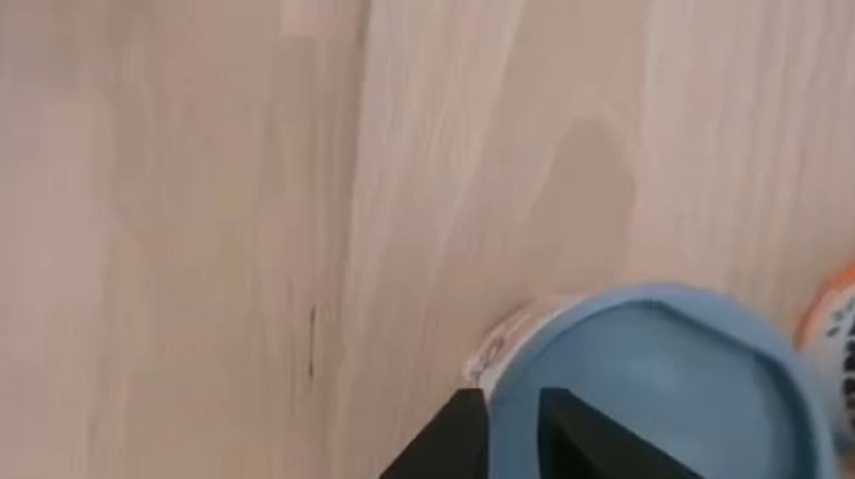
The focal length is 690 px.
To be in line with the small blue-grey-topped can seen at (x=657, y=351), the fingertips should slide 3 cm to the right.
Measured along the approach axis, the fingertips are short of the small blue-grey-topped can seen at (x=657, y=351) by 2 cm.
